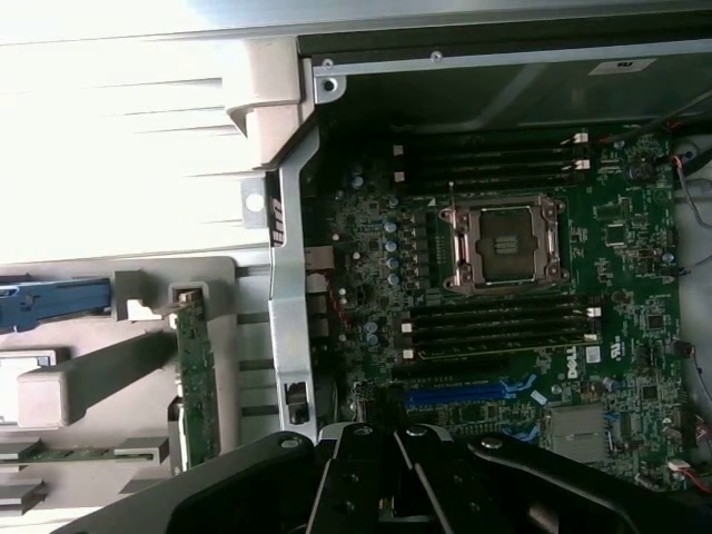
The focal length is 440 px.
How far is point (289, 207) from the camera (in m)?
0.215
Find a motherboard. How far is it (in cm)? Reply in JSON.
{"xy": [493, 272], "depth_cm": 34.8}
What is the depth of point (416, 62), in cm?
19.9
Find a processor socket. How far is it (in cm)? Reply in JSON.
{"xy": [505, 239], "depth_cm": 34.7}
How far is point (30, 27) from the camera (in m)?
0.360
